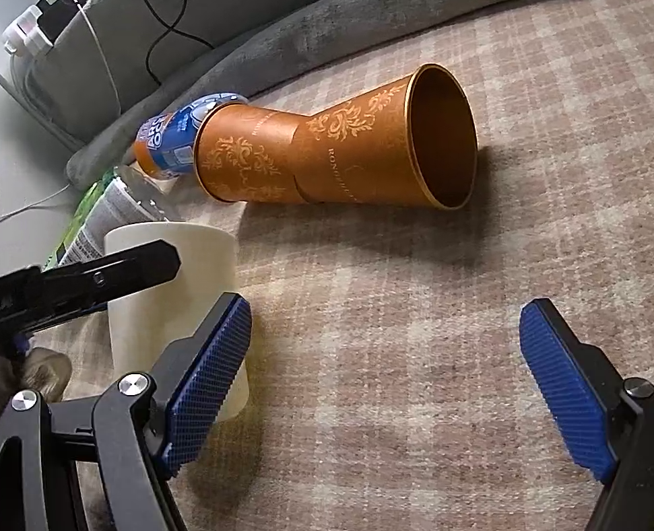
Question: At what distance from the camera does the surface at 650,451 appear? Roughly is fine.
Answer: The camera is 2 in from the surface at 650,451.

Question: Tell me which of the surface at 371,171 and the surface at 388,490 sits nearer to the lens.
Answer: Pretty sure it's the surface at 388,490.

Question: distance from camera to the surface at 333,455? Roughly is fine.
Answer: 7 in from the camera.

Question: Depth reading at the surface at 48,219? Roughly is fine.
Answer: Its depth is about 22 in.

